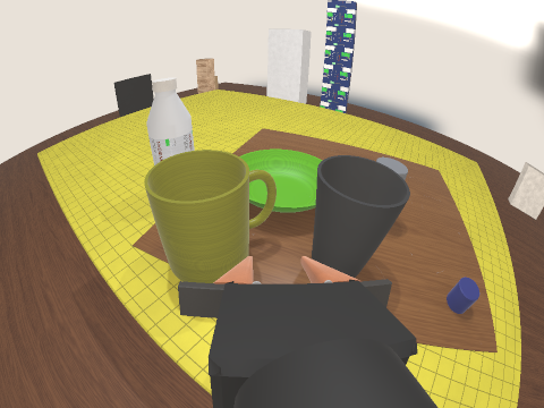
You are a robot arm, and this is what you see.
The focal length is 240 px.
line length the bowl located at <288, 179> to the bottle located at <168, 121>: 207 millimeters.
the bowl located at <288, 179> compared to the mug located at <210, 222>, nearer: The mug.
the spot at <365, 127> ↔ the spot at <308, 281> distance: 594 millimeters.
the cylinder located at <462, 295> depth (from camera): 190 millimeters.
